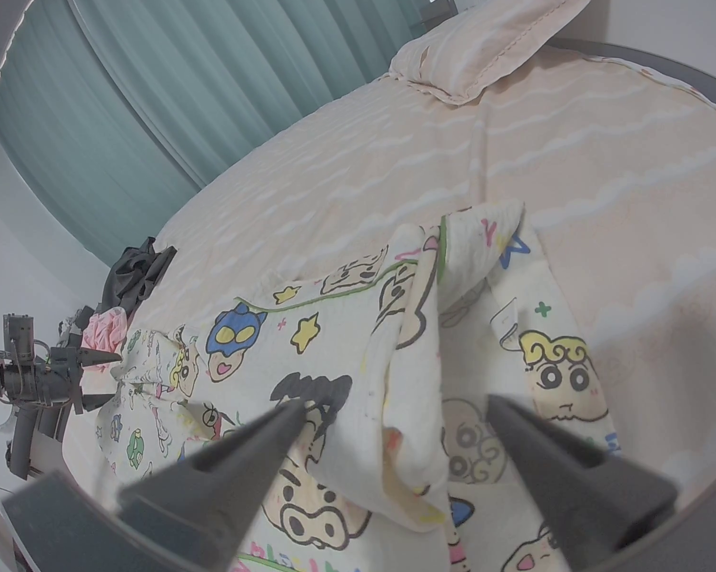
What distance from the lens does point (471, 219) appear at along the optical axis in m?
0.100

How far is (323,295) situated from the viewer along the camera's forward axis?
0.149m

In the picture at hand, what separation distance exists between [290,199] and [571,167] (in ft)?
1.084

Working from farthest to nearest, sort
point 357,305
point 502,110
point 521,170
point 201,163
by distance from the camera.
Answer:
point 201,163 > point 502,110 > point 521,170 > point 357,305

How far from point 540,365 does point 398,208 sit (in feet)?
0.521

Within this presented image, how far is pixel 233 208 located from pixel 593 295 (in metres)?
0.585

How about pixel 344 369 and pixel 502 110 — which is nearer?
pixel 344 369

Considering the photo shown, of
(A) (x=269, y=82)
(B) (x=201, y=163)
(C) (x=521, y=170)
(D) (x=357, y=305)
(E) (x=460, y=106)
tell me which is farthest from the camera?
(B) (x=201, y=163)

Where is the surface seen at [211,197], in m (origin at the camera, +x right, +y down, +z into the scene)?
(-0.572, -0.333, 0.855)

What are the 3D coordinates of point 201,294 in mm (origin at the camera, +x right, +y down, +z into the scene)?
(-217, 12, 315)

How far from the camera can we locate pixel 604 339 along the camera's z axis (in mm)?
75

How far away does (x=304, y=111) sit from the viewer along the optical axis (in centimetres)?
122.4

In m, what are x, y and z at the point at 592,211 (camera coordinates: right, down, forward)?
(0.145, -0.046, 0.108)

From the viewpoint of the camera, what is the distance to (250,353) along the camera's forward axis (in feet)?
0.475

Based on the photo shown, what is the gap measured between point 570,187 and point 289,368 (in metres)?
0.213

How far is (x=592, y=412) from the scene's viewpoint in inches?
2.54

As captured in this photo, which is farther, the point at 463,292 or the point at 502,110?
the point at 502,110

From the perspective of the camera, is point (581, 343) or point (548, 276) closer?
point (581, 343)

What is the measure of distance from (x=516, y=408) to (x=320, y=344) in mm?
93

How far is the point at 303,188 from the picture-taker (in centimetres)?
34.1

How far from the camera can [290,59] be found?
1.001 meters

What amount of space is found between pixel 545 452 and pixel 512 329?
0.058 meters

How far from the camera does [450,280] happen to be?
0.316 ft
